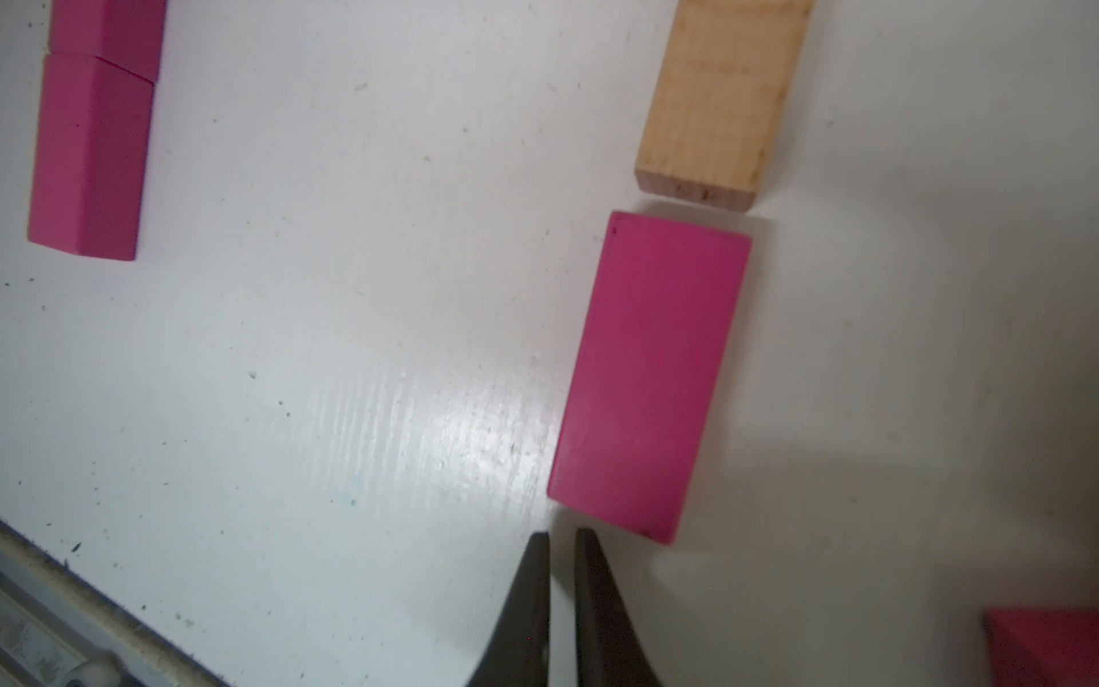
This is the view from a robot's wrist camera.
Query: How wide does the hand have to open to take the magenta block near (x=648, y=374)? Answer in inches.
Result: 1.1
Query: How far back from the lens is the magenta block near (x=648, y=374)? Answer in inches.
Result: 3.2
